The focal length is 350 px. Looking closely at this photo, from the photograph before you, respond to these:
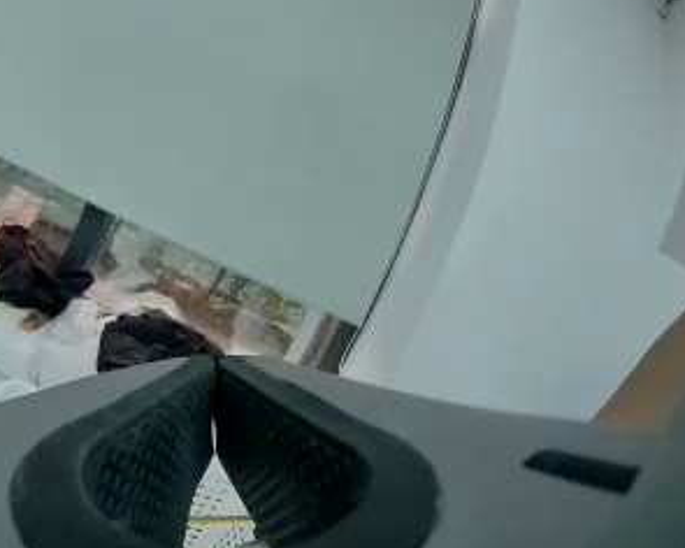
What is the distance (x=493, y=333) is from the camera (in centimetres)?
111.3

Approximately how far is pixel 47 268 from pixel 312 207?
0.800 m

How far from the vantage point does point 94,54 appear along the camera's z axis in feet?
2.291

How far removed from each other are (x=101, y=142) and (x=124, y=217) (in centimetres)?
23.3

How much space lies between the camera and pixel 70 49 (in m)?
0.666

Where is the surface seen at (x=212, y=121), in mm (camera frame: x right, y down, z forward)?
(-349, -425, 874)

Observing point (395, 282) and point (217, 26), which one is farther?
point (395, 282)

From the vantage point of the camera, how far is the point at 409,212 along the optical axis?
3.766 feet

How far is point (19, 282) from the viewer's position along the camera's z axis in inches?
25.91

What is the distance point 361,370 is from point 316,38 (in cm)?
101.4

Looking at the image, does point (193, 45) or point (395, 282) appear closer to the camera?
point (193, 45)

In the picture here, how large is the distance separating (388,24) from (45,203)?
4.667ft

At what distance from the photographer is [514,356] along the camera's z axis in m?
1.171

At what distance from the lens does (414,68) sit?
1057mm

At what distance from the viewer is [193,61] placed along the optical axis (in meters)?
0.813

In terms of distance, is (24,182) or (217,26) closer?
(217,26)

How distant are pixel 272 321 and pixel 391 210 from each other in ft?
1.863

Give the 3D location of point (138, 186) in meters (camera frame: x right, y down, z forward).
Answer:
(-0.561, -0.230, 0.842)

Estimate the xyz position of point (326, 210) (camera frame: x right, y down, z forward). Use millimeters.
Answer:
(-43, -186, 1050)

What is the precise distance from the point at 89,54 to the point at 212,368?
1.100 metres

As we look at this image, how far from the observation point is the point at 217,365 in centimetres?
10.9
